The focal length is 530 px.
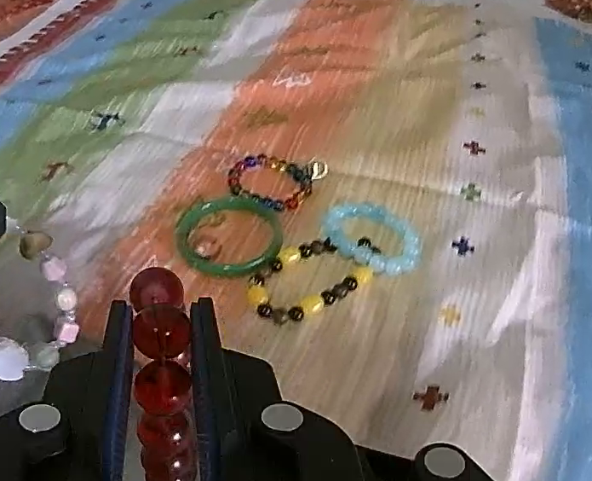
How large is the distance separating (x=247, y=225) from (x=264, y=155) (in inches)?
3.06

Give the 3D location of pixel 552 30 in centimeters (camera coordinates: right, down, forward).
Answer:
(35.8, -26.1, 60.1)

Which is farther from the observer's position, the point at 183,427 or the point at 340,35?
the point at 340,35

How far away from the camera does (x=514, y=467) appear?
24.0 cm

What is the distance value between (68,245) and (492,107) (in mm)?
393

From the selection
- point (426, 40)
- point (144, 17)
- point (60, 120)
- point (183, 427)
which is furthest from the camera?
point (144, 17)

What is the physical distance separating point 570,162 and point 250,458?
16.69 inches

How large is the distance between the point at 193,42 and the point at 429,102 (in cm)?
28.7

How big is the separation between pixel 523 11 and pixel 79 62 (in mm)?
597

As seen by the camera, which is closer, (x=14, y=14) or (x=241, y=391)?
(x=241, y=391)

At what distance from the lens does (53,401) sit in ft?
0.264

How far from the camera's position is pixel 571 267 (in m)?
0.335

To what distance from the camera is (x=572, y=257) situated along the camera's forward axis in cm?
34.1

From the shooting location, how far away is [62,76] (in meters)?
0.533

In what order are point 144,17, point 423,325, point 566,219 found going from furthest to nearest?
1. point 144,17
2. point 566,219
3. point 423,325

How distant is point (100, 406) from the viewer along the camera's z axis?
7.9 cm

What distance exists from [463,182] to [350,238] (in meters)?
0.108

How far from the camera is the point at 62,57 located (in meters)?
0.569

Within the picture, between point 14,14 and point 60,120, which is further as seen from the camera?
point 14,14

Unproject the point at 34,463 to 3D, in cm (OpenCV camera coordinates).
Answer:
(-3.6, 3.4, 6.5)

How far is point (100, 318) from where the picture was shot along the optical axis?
30.7 cm

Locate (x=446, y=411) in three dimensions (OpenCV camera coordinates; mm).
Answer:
(86, 92, 268)

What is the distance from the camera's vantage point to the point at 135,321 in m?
0.112
